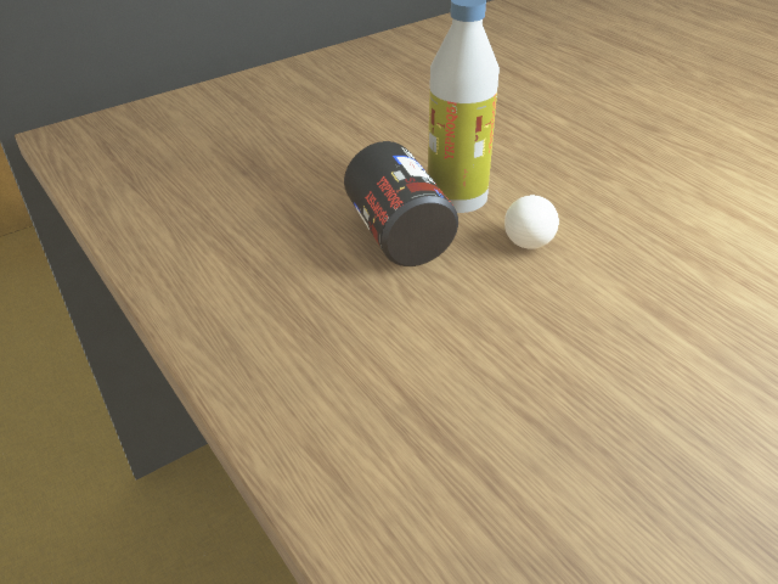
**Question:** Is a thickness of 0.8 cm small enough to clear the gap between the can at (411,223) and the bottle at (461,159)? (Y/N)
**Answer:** Y

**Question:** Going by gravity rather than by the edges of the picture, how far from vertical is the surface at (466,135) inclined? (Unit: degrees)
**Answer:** 0°

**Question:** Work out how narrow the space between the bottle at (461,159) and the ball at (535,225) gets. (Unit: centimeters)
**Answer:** 4.8 cm

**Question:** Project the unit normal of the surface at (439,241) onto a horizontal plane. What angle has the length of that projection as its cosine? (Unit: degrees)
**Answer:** 0°

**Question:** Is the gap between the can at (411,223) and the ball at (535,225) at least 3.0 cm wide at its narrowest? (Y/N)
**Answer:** Y

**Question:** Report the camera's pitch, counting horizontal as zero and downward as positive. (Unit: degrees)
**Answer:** 41°

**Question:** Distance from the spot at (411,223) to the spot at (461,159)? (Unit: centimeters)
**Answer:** 10.4 cm

